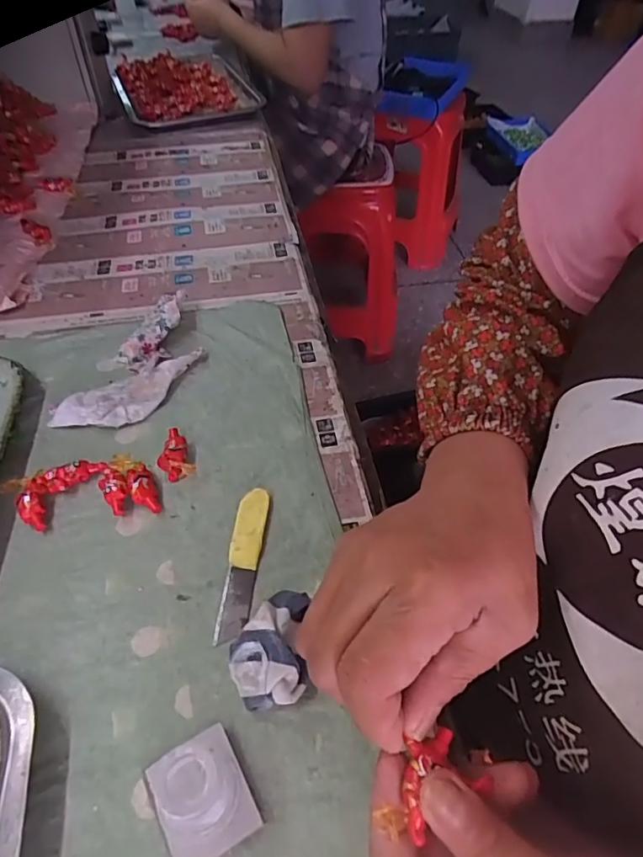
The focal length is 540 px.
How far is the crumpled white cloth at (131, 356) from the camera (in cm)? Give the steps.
Edge pixels: (182, 291), (52, 428)
Actual size across the view ≈ 16.1 cm
Size in pixels = √((182 - 52)² + (428 - 291)²) = 189 px
Depth = focal length · actual size / size in pixels = 540 · 16.1 / 189 = 46.0 cm
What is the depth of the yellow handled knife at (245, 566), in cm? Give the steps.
Edge pixels: (258, 487), (227, 642)
Actual size across the view ≈ 10.2 cm
Size in pixels = √((258 - 227)² + (642 - 487)²) = 158 px
Depth = focal length · actual size / size in pixels = 540 · 10.2 / 158 = 34.9 cm
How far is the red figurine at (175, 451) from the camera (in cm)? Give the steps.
Edge pixels: (169, 428), (193, 472)
Actual size across the view ≈ 3.7 cm
Size in pixels = √((193 - 169)² + (472 - 428)²) = 50 px
Depth = focal length · actual size / size in pixels = 540 · 3.7 / 50 = 40.0 cm
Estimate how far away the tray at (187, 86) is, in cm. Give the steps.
Edge pixels: (124, 110), (255, 88)
Actual size across the view ≈ 22.1 cm
Size in pixels = √((255 - 124)² + (110 - 88)²) = 133 px
Depth = focal length · actual size / size in pixels = 540 · 22.1 / 133 = 89.7 cm
